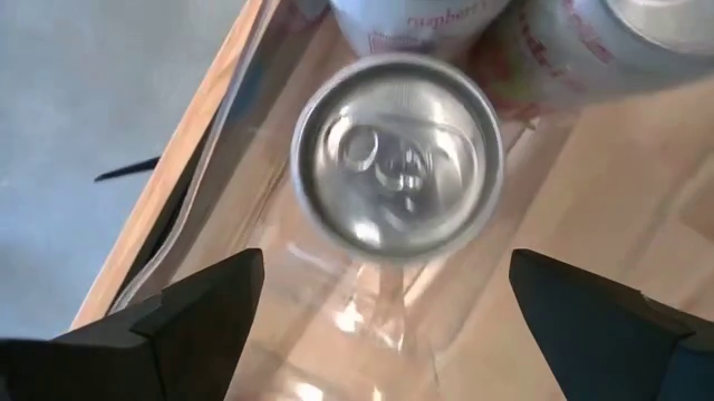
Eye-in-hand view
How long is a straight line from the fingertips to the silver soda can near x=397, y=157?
0.03m.
